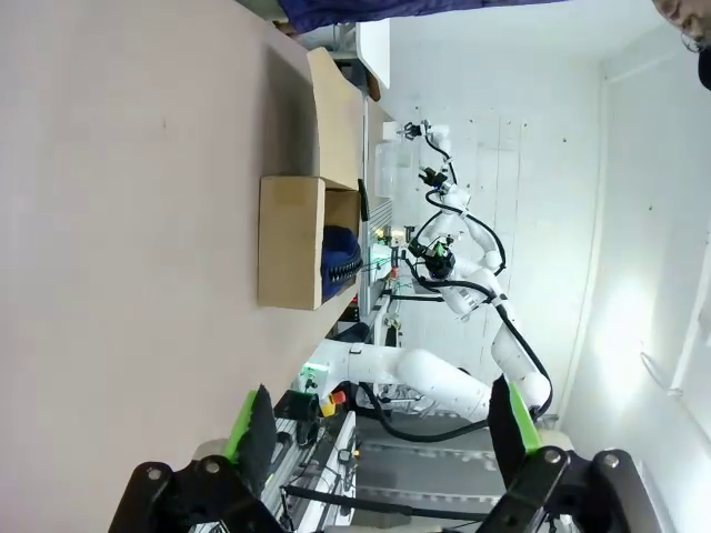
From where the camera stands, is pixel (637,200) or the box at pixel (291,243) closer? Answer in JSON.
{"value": "box at pixel (291,243)"}

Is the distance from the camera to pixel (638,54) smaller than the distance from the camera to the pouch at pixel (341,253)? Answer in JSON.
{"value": false}

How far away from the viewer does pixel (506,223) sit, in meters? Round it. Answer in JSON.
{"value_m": 3.34}

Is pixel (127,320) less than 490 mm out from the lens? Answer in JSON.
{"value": true}

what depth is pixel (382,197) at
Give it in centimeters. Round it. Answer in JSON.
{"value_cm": 225}

